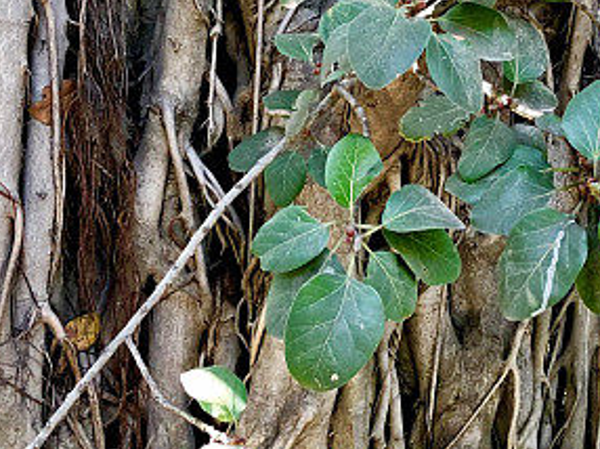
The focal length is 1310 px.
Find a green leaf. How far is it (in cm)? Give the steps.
Pixel: (332, 330)
Endpoints: (305, 387), (355, 280)
Apparent span = sqrt((355 - 305)^2 + (387 - 280)^2) = 118 px
Real span: about 12.6 cm
Depth = focal length * real span / apparent span = 1310 * 12.6 / 118 = 139.9 cm
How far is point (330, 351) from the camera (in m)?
1.384
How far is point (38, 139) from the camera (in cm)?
207.0
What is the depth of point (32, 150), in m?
2.069
